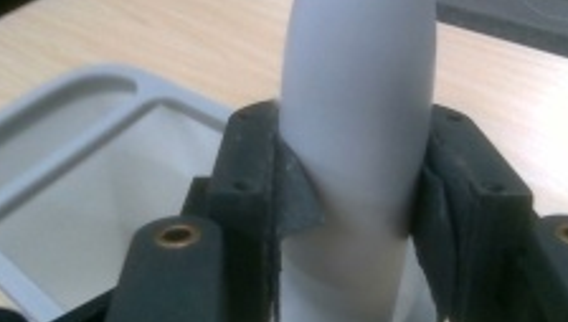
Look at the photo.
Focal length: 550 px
Question: Say how much deeper point (x=526, y=150) sits than point (x=554, y=308). In mm, please. Return JSON.
Answer: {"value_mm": 239}

Question: does point (x=270, y=90) sit closer to the lens than point (x=495, y=290) does
Return JSON.
Answer: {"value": false}

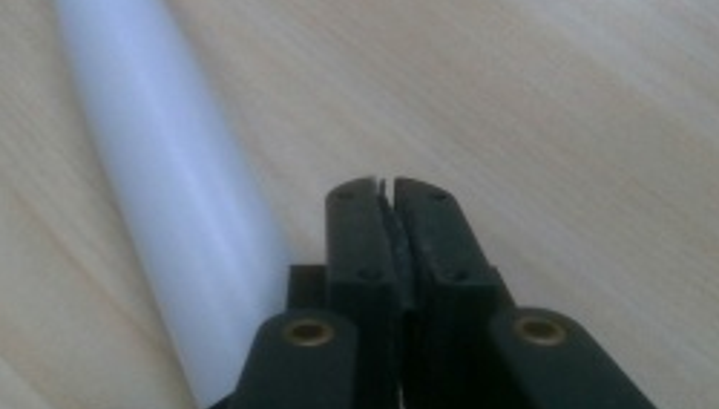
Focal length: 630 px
Question: does point (x=622, y=102) sit closer to the lens than point (x=73, y=177) does
Return JSON.
Answer: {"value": false}

